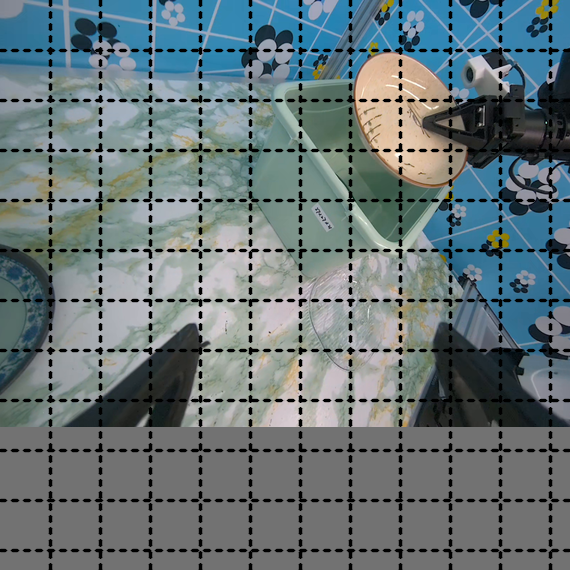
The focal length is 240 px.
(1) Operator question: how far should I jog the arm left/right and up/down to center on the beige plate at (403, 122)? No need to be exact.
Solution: right by 12 centimeters / up by 3 centimeters
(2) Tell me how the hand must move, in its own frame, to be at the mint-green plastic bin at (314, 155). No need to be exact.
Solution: right by 0 centimeters / up by 0 centimeters / forward by 21 centimeters
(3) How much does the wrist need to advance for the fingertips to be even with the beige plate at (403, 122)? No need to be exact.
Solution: about 27 centimeters
